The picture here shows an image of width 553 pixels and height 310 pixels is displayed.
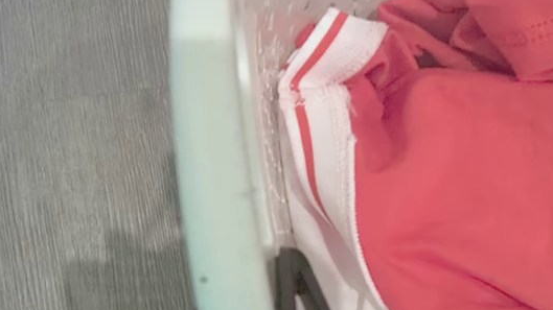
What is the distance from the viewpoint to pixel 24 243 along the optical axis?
35.8cm

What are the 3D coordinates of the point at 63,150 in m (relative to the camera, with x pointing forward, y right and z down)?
(0.368, -0.153, -0.003)

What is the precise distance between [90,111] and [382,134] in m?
0.266

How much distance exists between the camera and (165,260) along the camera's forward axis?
36.5 cm

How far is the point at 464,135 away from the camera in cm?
16.4

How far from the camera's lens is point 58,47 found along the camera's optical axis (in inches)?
14.87

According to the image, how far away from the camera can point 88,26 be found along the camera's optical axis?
381 millimetres

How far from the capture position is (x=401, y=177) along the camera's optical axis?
0.517ft

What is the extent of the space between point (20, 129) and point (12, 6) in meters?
0.091

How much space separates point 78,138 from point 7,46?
0.277 feet

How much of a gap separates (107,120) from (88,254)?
9.7cm

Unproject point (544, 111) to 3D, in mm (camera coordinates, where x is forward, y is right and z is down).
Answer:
(166, 86, -14)

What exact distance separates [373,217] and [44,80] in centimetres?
30.2

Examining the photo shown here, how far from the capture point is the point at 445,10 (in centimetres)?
18.7

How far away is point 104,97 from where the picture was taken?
1.232 ft

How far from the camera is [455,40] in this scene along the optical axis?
181 millimetres

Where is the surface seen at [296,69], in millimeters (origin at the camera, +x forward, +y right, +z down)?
(174, 6, -28)

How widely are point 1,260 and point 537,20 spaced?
1.172 feet
